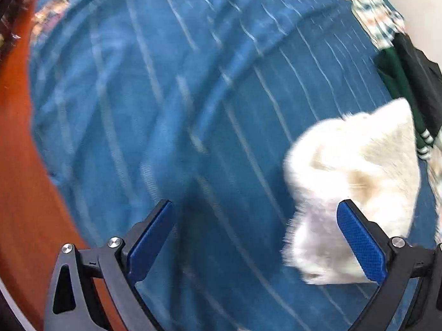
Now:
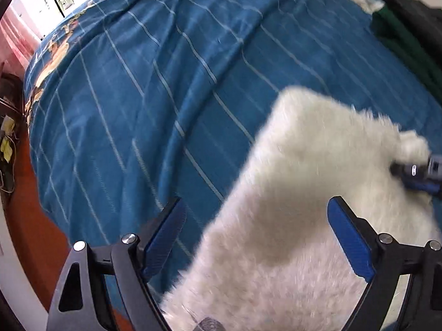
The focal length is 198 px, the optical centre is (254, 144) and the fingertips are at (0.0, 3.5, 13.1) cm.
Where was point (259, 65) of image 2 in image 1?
[290, 57]
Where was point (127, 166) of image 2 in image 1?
[167, 99]
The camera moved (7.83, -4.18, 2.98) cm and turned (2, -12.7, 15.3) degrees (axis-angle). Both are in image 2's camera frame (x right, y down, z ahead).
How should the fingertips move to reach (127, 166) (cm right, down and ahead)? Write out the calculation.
In image 1: (167, 99)
Lens distortion: too large to triangulate
Depth by eye ≈ 18.4 cm
Right of the camera ≈ -13.9 cm
Down from the camera ≈ 2.4 cm
From the fingertips = (right, down, depth) − fingertips = (-13.9, 2.4, 18.4) − (0.0, 3.5, 13.1) = (-13.9, -1.1, 5.3) cm
Between the fingers? no
